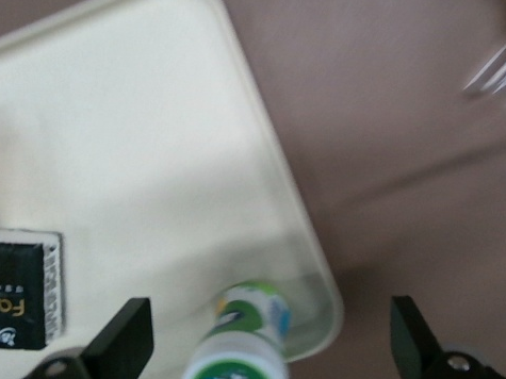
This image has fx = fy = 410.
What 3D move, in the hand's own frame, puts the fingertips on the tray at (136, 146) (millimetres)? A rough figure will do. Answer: Looks like 99 mm left, 47 mm up and 122 mm forward.
